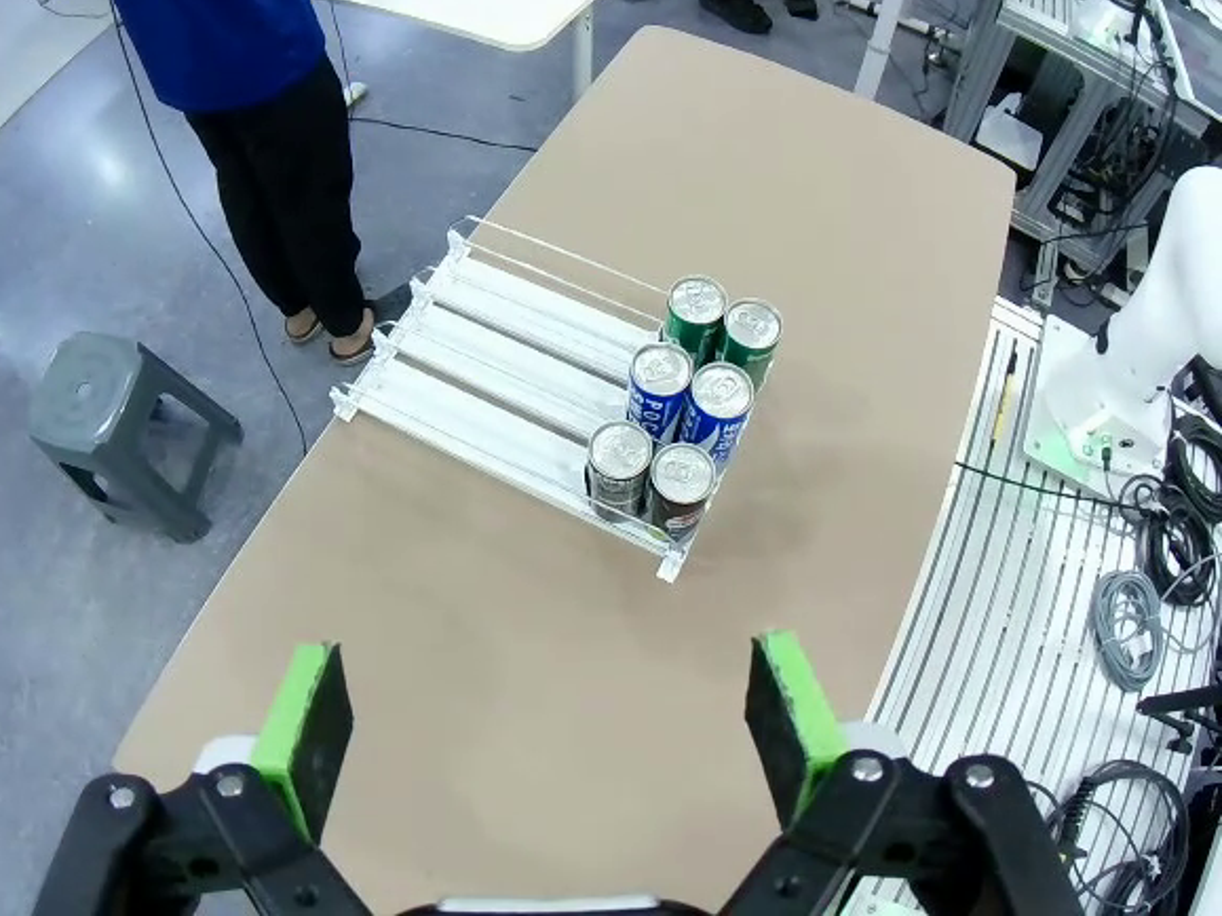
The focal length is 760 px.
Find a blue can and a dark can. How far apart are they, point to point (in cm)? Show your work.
Blue can: pixel (718, 408), depth: about 59.8 cm
Dark can: pixel (684, 471), depth: about 59.3 cm
Difference across the image: about 5.7 cm
Depth difference = 59.8 - 59.3 = 0.5 cm
Distance = sqrt(difference across the image^2 + depth difference^2) = sqrt(5.7^2 + 0.5^2) = 5.7 cm
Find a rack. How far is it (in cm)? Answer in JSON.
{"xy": [501, 368], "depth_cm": 77.6}
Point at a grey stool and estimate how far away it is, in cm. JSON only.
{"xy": [104, 387], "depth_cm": 133.6}
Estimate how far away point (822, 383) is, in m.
0.764
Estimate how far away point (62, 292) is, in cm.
198.3
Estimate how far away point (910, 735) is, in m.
0.719
